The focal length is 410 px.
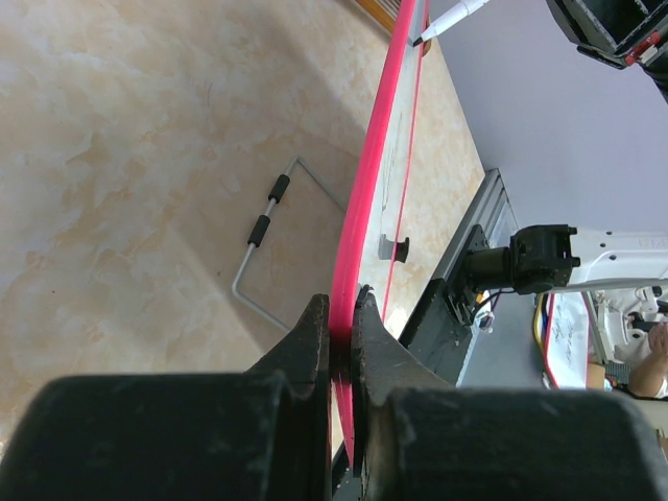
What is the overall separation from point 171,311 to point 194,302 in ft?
0.06

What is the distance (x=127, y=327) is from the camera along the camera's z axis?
0.24 metres

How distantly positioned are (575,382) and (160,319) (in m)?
1.02

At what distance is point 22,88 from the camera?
0.22m

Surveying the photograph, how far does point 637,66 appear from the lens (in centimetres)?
64.1

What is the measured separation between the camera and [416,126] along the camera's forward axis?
590mm

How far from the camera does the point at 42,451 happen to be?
3.3 centimetres

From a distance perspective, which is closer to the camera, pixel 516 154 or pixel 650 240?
pixel 650 240

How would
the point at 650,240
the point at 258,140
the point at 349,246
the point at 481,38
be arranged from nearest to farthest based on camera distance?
the point at 349,246 → the point at 258,140 → the point at 650,240 → the point at 481,38

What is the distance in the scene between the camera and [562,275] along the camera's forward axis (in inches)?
20.71

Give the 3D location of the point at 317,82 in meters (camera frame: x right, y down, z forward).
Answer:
(-0.022, -0.174, 0.420)

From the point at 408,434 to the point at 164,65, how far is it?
31.6 centimetres

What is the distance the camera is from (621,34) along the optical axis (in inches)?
9.48

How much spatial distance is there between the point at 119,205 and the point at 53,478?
0.808 feet

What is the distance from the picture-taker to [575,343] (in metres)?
1.03

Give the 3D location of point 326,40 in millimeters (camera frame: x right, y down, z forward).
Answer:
(-14, -231, 444)

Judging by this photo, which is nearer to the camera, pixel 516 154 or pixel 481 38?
pixel 481 38

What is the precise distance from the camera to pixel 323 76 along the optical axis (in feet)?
1.41

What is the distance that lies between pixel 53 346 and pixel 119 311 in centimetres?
3.7

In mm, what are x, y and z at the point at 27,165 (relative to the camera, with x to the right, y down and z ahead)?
(-165, -45, 213)

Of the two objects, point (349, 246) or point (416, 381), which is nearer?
point (416, 381)

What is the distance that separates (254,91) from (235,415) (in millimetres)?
354

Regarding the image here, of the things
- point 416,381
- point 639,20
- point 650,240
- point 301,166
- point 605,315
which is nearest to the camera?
point 416,381
